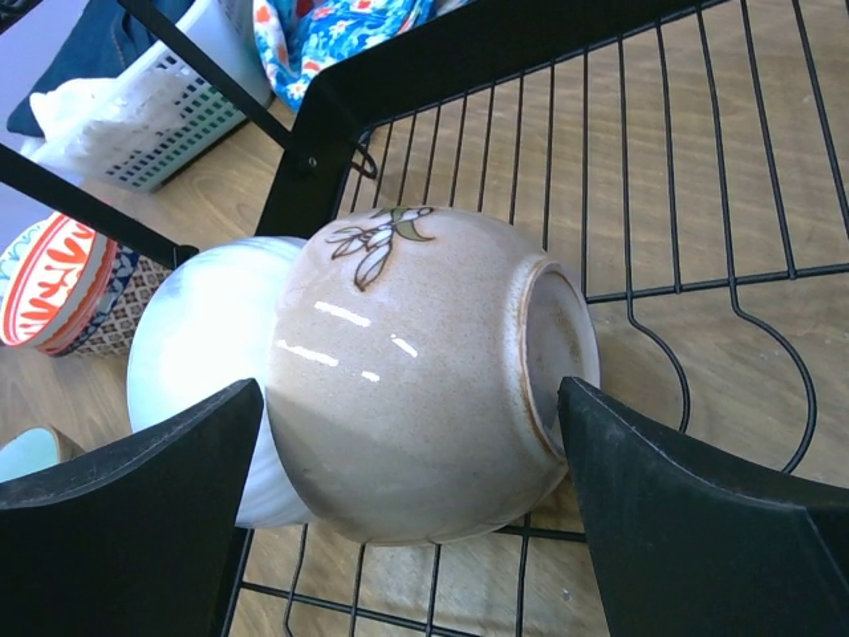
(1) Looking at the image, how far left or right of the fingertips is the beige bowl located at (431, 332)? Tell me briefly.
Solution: Something like 0.007 metres to the right.
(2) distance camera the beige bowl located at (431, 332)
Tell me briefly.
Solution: Somewhere near 0.128 metres.
